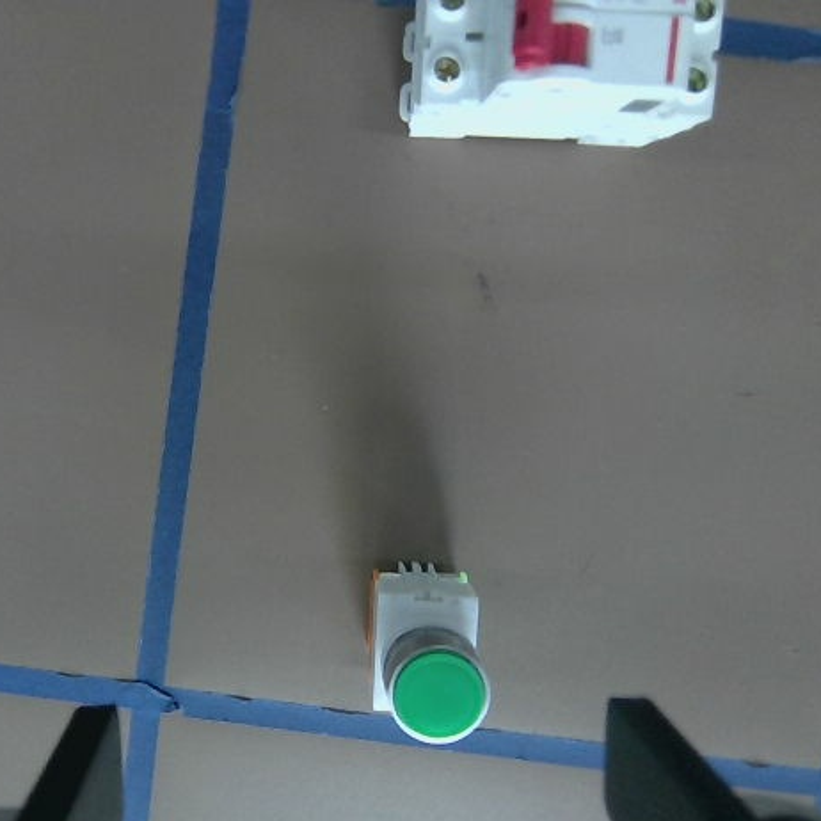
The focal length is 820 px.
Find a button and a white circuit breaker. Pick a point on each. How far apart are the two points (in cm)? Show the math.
Button: pixel (432, 661), depth ≈ 22.0 cm
White circuit breaker: pixel (562, 68), depth ≈ 19.4 cm
Offset across the image ≈ 15.0 cm
Depth offset = 22.0 − 19.4 = 2.6 cm
Total distance = √(offset across the image² + depth offset²) = √(15.0² + 2.6²) = 15.2 cm
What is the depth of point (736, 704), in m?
0.28
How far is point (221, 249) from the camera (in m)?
0.27
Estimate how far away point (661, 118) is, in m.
0.23
